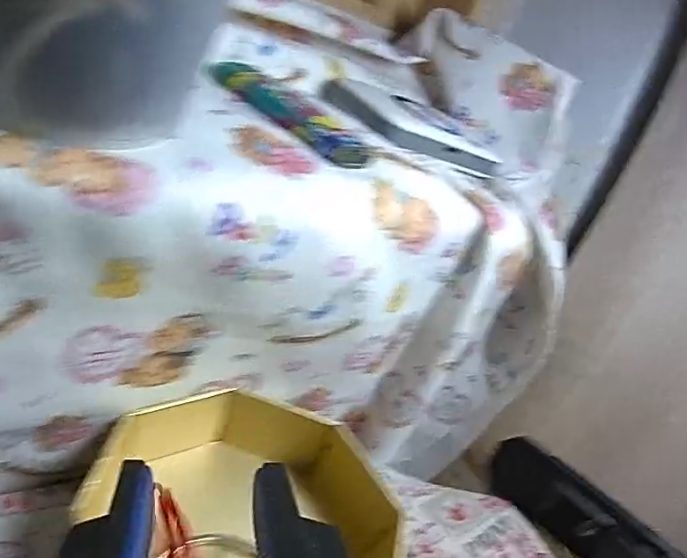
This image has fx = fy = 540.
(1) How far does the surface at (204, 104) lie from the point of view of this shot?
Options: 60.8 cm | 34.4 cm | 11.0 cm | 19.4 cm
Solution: 19.4 cm
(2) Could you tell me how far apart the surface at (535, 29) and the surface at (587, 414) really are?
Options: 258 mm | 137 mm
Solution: 258 mm
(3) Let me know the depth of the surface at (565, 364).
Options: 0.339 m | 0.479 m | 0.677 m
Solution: 0.339 m
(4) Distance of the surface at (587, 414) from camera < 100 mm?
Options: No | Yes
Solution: No
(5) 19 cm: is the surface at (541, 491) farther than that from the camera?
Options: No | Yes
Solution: No
